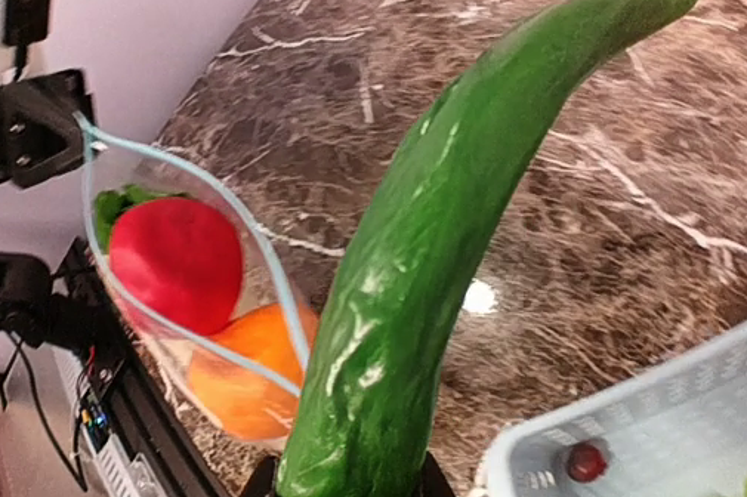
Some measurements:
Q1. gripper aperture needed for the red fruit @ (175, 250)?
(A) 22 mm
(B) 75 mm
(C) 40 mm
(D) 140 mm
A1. (B)

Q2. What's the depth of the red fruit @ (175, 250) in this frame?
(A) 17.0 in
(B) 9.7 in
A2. (B)

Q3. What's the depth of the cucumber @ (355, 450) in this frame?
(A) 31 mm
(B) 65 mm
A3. (B)

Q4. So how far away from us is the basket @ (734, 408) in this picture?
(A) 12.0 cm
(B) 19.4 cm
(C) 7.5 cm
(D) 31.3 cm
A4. (B)

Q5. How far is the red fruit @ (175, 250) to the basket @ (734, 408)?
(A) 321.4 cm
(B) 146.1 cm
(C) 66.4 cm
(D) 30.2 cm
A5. (D)

